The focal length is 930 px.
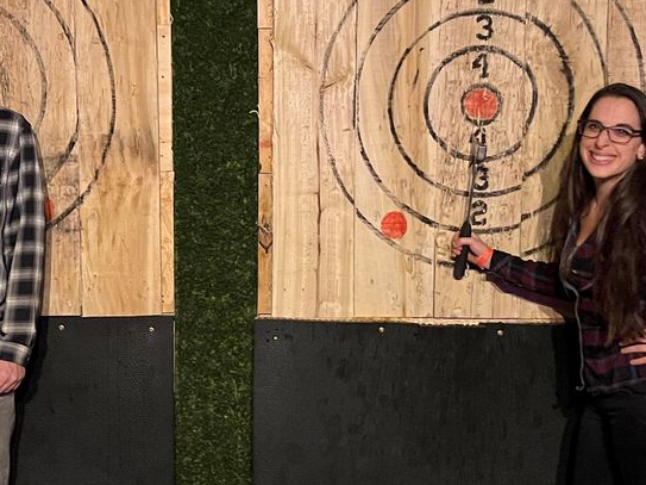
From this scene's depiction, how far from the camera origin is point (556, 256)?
2323 millimetres

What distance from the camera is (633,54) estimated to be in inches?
93.6

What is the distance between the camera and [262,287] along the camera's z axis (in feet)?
7.75

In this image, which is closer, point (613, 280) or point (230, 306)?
point (613, 280)

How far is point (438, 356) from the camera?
239 centimetres

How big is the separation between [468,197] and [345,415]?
63 centimetres

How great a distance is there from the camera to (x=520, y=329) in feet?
7.86

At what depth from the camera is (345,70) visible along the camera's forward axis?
2.32 metres

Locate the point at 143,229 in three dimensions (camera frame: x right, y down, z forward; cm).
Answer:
(-45, -3, 233)

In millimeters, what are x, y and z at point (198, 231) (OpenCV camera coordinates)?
(-317, -27, 2340)

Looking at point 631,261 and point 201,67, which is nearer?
point 631,261

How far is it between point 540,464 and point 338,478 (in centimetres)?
52

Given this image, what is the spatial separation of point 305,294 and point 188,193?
0.39 m

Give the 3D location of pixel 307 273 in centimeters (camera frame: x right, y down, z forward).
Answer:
(-4, 8, 237)

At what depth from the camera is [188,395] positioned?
237 centimetres

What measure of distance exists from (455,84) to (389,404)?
824 millimetres

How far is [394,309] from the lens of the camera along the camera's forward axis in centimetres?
238

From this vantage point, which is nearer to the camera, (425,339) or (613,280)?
(613,280)

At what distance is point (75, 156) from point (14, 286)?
0.40 m

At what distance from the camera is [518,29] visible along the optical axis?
235cm

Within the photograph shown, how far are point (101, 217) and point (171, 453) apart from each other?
2.05 feet
